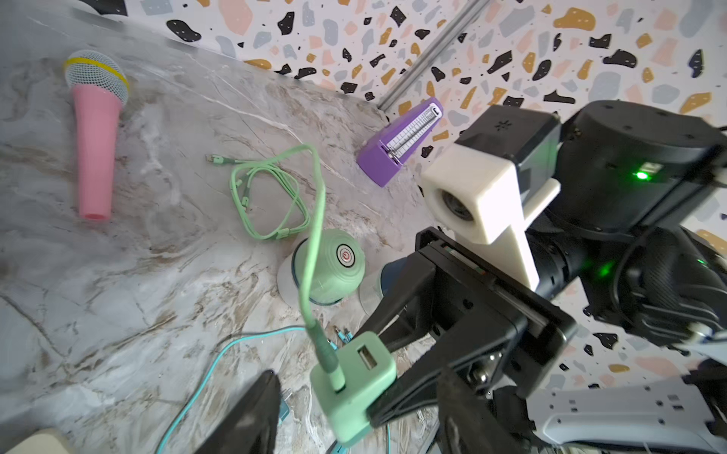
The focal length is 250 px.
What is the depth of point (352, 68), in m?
0.642
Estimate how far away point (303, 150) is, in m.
0.497
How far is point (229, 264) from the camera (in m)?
0.328
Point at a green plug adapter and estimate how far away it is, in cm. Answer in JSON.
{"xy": [367, 363], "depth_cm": 12.5}
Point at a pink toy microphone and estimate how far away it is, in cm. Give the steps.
Position in the image: (97, 82)
Opposite edges: (93, 51), (110, 214)
Apparent size = √((110 − 93)² + (214 − 51)²) = 164 px
Physical size ≈ 16.2 cm
Distance from the camera = focal length × physical size ÷ apparent size = 250 × 16.2 ÷ 164 = 24.7 cm
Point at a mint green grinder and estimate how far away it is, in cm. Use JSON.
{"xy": [342, 260], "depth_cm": 30.6}
